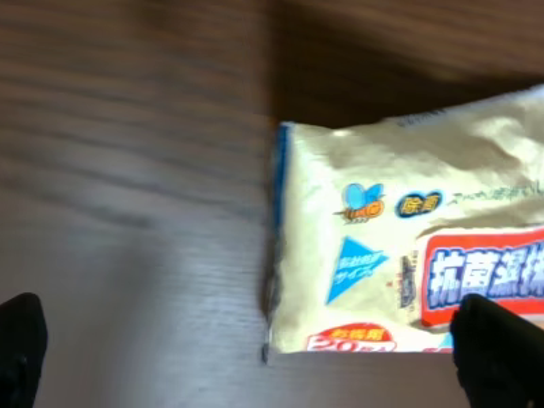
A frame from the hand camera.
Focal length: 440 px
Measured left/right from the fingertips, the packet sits 10 cm right.
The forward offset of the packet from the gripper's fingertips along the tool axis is 8 cm.
